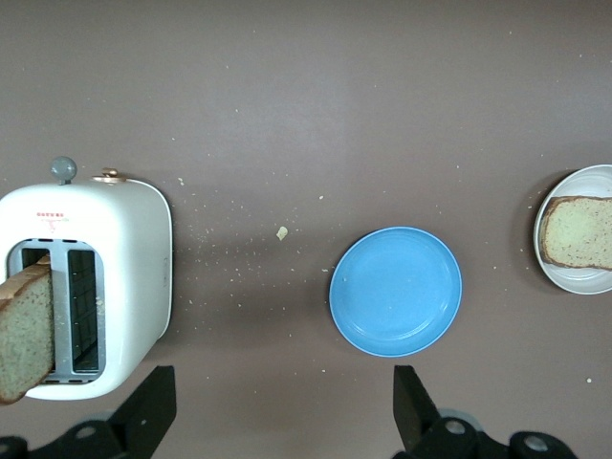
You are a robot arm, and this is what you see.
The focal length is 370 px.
How far into the scene is the spot at pixel (508, 142), counting from the camera (cm)? 54.3 cm
Work out how far the spot at pixel (541, 185) is from the camera's viewpoint. Measure in cm. 55.9 cm
Which one is closer to the lens, the spot at pixel (226, 398) or the spot at pixel (23, 93), in this image? The spot at pixel (23, 93)
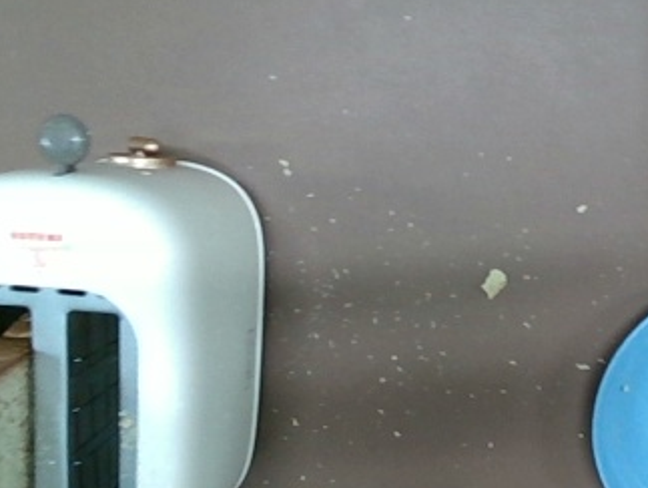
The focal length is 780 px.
How far into the scene is the spot at pixel (39, 81), counting from the camera (cm)? 53.1 cm
Work out how far the spot at pixel (578, 436) is from the camera's viewpoint. Measure in cm. 51.3 cm
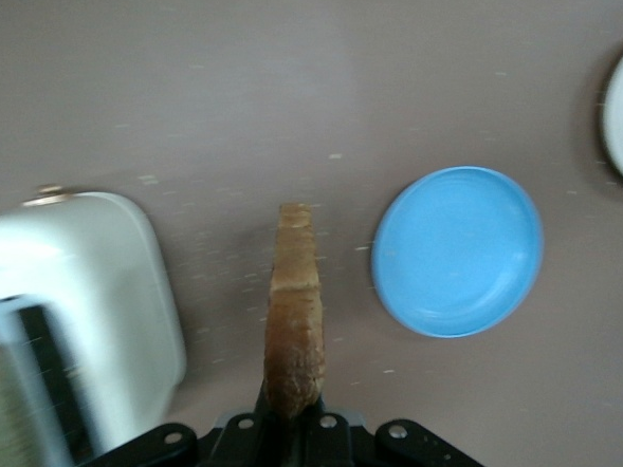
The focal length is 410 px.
How far into the scene is the spot at pixel (372, 87), counting from the camera (cm)? 43.2 cm
Work out how far the spot at pixel (178, 13) is from the camera's viewpoint. Measure in cm. 39.4 cm
